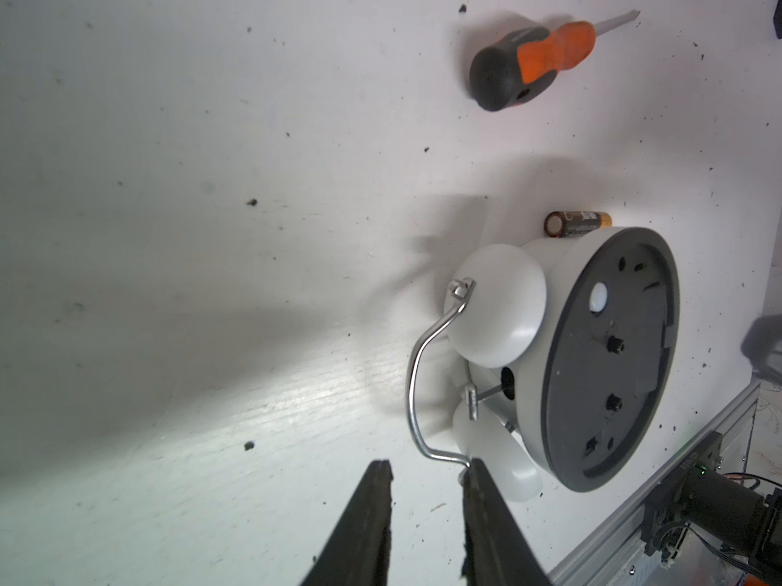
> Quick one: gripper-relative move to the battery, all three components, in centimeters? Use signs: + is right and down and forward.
(7.5, -3.6, 11.7)
